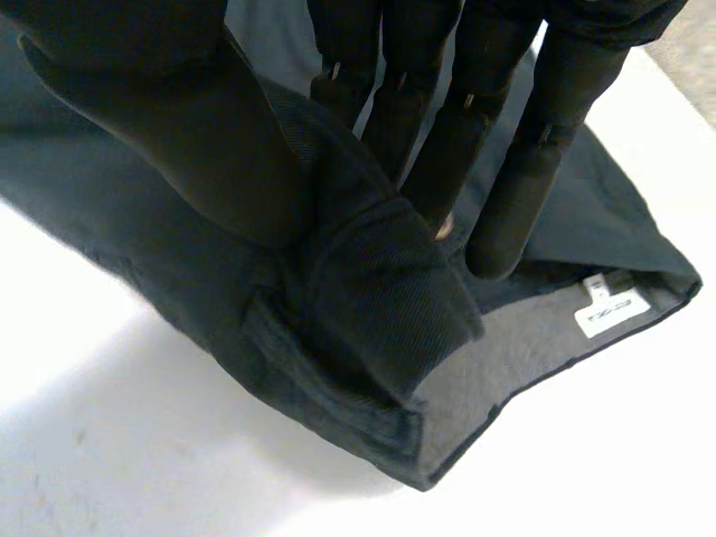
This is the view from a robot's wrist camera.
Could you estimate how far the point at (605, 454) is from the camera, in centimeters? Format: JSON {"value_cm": 23.5}
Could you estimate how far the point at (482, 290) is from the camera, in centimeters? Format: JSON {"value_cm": 24.5}
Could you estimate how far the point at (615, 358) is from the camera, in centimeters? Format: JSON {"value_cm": 26.3}
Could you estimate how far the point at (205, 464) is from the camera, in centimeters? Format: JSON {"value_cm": 17.8}
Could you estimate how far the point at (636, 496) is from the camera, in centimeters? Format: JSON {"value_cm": 23.3}
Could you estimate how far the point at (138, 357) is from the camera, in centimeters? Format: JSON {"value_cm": 18.2}
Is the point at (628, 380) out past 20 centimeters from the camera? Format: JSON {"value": true}
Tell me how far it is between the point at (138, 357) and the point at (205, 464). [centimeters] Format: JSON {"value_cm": 5.2}
